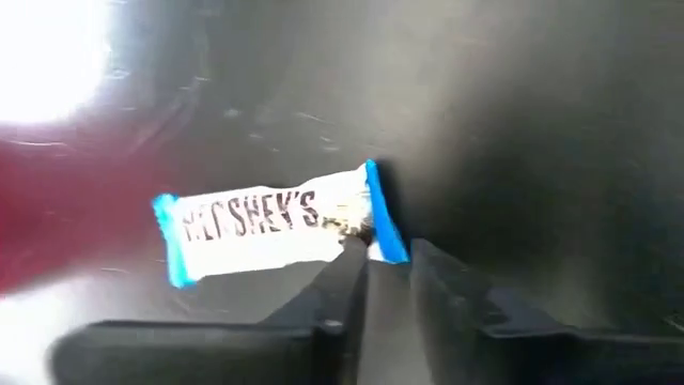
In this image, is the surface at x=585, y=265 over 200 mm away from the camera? no
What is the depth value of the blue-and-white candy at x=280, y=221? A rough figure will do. around 118 mm
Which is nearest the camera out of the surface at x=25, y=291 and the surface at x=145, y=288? the surface at x=145, y=288
